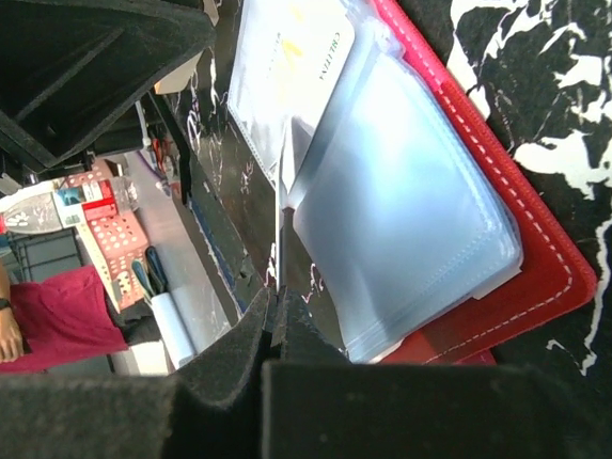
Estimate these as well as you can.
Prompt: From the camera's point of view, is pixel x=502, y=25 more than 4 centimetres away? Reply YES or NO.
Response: YES

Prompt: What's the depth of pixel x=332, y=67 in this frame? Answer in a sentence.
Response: The depth is 13.9 centimetres.

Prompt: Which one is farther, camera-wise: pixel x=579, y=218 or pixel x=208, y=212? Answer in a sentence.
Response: Pixel x=208, y=212 is further.

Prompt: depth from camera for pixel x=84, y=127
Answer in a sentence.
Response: I'd estimate 17.5 centimetres.

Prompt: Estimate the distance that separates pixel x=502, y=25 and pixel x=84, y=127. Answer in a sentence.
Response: My estimate is 14.7 centimetres.

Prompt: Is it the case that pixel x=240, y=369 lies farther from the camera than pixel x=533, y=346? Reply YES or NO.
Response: NO

